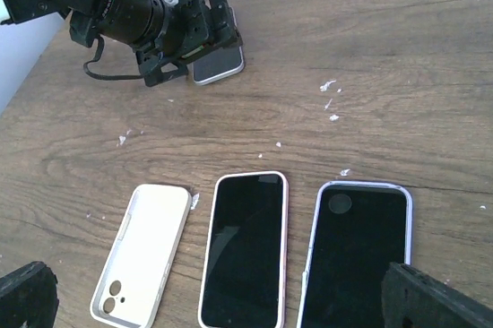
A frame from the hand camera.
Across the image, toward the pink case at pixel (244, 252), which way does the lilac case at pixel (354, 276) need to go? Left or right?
Left.
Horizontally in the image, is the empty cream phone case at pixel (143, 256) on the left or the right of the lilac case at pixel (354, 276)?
Left.
